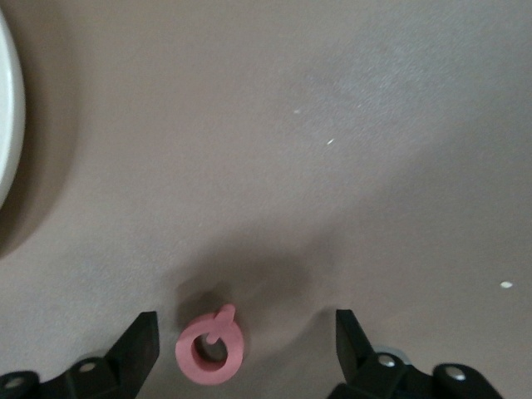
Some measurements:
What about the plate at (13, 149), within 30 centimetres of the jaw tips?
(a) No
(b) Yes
b

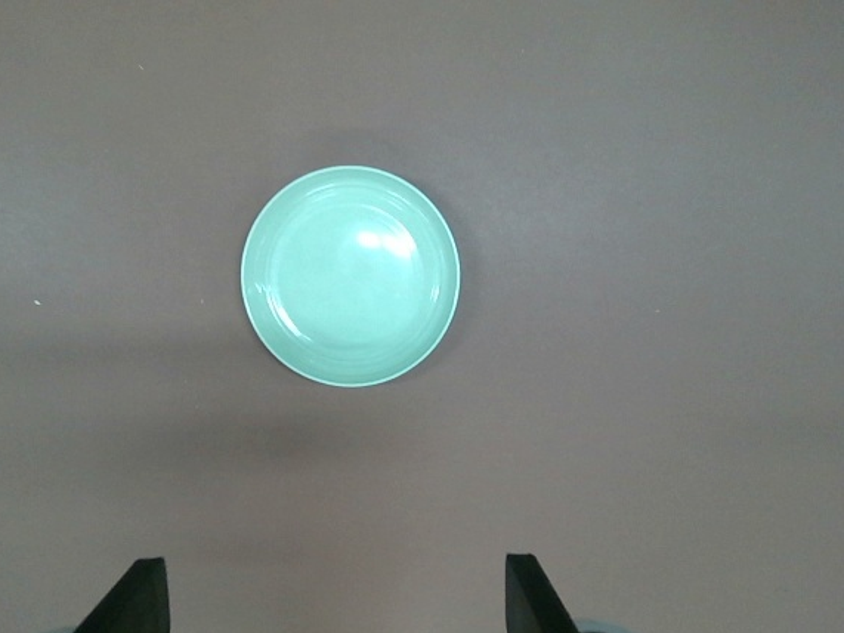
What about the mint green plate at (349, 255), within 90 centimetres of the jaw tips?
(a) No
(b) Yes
b

